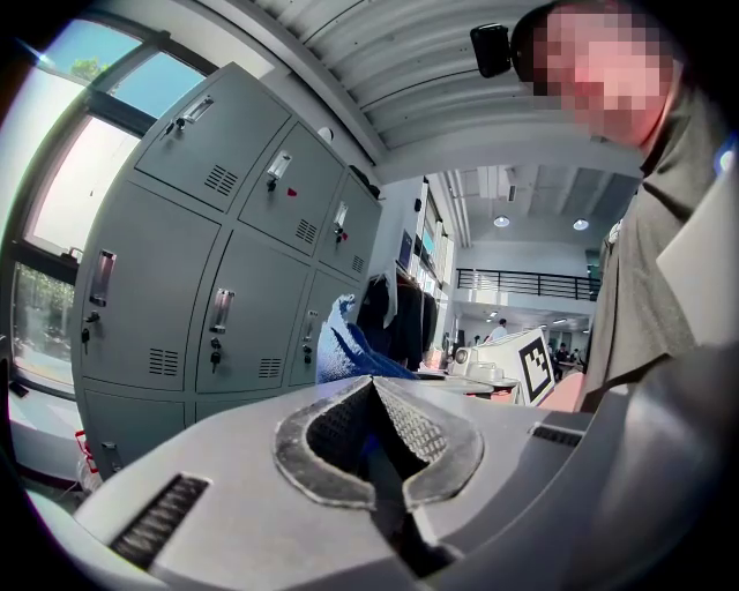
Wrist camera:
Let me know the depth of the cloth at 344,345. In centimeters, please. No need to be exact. 12 cm
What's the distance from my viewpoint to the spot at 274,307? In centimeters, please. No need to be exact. 48 cm
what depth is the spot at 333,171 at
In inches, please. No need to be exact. 23 in
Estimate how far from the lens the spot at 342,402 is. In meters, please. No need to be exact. 0.08 m
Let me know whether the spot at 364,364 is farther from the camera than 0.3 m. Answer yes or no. no
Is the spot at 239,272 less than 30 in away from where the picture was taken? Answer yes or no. yes
